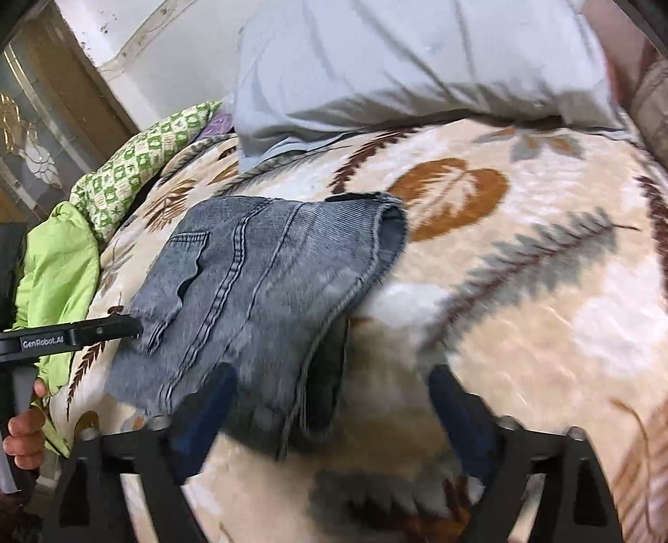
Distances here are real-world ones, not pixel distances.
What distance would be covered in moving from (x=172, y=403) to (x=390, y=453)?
13.8 cm

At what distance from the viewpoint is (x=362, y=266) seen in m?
0.155

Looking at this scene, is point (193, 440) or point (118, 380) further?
point (118, 380)

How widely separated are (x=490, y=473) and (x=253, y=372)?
12.5 centimetres

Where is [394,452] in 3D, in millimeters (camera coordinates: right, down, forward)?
(36, 103, 132)

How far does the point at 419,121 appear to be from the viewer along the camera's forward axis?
33.4 cm

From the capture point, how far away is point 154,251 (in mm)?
385

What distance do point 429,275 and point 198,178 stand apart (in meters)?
0.492

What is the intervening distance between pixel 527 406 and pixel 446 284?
10.4 cm

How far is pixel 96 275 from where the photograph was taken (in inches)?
16.54

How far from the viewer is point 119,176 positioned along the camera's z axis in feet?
1.607

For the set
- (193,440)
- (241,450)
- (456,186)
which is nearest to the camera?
(193,440)

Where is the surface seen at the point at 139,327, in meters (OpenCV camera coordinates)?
(-0.167, 0.045, 0.192)

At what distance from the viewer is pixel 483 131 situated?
29.1 cm

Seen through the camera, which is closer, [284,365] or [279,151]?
[284,365]

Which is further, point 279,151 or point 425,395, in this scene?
point 279,151

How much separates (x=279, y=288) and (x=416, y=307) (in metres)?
0.095

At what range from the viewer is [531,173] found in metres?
0.223

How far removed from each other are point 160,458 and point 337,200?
17.9 centimetres

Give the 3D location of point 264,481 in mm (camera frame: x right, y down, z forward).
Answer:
(-46, 137, 140)

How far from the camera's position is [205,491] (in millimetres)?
141

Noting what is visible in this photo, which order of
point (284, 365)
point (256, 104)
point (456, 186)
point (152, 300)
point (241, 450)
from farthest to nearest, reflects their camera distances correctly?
point (256, 104), point (456, 186), point (152, 300), point (241, 450), point (284, 365)

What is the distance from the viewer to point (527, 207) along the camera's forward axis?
0.201m
